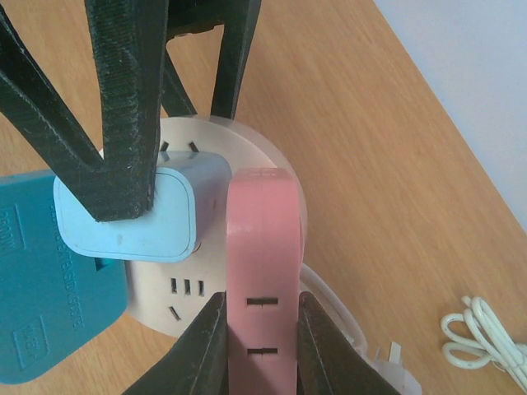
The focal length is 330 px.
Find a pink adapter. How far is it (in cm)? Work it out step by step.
Position in the image: (264, 234)
Edge pixels: (226, 281), (299, 281)
Span in pixels = 299 - 226 = 73 px
Real span: about 1.7 cm
Distance from the camera = focal length * real span / span in pixels = 330 * 1.7 / 73 = 7.7 cm
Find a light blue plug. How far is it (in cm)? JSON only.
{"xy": [193, 180], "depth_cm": 9.5}
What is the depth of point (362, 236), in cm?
34.3
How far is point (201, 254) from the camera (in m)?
0.14
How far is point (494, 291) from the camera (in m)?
0.39
